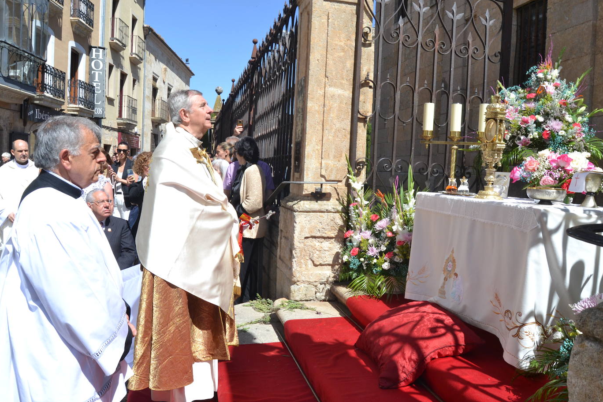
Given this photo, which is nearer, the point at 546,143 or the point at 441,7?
the point at 546,143

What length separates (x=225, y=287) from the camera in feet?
9.97

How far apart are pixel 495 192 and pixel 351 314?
1687 mm

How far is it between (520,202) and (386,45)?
9412 millimetres

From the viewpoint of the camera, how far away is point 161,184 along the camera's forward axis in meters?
2.83

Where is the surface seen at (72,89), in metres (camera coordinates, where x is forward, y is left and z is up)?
(18.57, 8.99, 4.38)

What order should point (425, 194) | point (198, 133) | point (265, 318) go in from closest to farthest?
point (198, 133) < point (425, 194) < point (265, 318)

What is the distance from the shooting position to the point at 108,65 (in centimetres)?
2196

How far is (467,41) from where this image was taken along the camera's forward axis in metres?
4.89

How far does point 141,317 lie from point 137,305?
0.37 ft

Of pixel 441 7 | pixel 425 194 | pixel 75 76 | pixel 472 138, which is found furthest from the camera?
pixel 75 76

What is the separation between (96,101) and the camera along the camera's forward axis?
19634 millimetres

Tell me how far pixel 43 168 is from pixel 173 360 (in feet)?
4.56

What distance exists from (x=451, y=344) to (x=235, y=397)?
1.41 metres

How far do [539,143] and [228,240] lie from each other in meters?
2.54

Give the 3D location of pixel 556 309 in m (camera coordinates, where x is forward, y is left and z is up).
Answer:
(2.46, -1.33, -0.57)

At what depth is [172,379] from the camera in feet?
9.03

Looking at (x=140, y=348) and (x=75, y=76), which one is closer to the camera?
(x=140, y=348)

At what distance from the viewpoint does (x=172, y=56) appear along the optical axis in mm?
33603

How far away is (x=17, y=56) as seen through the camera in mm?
13798

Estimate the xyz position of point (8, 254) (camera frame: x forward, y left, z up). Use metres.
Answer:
(1.87, 1.16, -0.21)

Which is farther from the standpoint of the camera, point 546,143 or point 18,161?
point 18,161

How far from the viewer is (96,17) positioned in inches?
799
